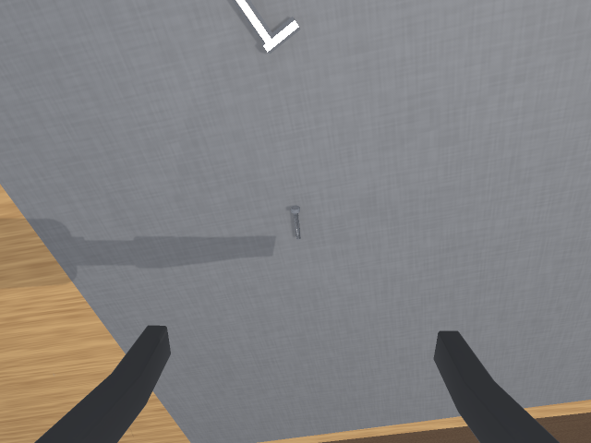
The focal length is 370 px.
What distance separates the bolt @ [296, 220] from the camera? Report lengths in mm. 227 millimeters
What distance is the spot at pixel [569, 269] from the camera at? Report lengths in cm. 26.0 centimeters
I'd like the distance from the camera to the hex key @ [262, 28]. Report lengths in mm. 167 millimeters
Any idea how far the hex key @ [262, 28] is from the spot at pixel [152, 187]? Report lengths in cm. 10.8 centimeters
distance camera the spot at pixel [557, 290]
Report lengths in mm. 271 millimeters
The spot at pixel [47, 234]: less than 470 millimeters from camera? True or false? True
